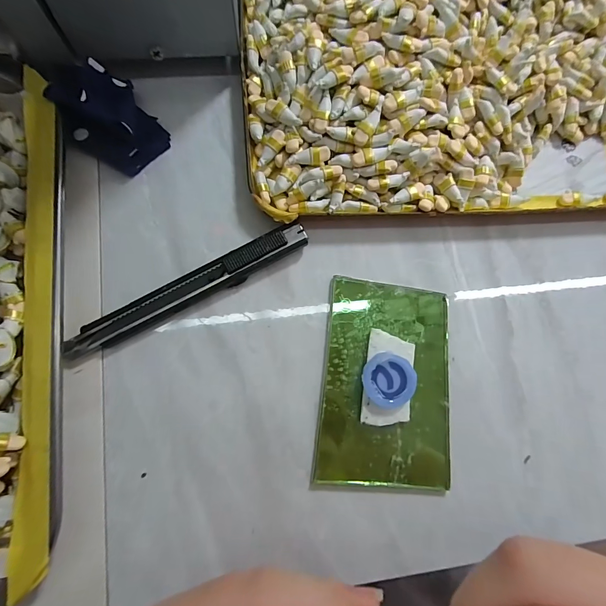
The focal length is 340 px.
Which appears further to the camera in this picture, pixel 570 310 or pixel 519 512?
pixel 570 310

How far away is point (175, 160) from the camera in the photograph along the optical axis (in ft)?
0.64

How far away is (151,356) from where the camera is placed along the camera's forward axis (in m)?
0.18

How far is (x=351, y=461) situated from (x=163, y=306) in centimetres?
12.4

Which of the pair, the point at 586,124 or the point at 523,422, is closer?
the point at 523,422

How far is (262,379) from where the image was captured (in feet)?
0.58

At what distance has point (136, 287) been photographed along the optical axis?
182 mm

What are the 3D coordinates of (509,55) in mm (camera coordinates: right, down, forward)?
(119, -142, 194)

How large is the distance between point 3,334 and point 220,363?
0.10m

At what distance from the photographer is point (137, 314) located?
172 mm

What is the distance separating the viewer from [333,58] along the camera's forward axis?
179mm

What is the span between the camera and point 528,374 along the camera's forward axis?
187mm

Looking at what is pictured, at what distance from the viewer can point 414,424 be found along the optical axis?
0.572 feet

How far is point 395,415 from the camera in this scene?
0.17 meters

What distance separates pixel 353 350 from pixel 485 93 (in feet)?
0.53

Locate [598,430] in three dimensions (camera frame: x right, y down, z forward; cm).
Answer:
(16.1, 6.9, 18.5)

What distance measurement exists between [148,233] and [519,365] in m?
0.22

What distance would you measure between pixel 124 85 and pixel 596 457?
12.71 inches

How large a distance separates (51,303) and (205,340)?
7.1 centimetres

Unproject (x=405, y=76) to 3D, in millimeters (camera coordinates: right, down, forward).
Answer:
(54, -119, 178)
